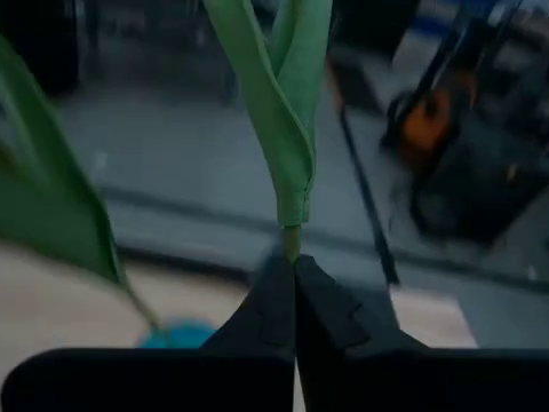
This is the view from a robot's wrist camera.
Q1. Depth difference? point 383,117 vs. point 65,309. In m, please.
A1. 2.88

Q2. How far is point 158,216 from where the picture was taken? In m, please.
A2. 1.61

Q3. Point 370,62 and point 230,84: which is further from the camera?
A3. point 370,62

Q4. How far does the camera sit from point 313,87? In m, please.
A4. 0.11

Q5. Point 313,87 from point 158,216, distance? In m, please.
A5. 1.59

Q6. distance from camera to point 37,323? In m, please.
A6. 0.31

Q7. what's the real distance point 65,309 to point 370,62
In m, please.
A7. 4.58

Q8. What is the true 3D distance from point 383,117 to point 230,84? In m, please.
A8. 1.33

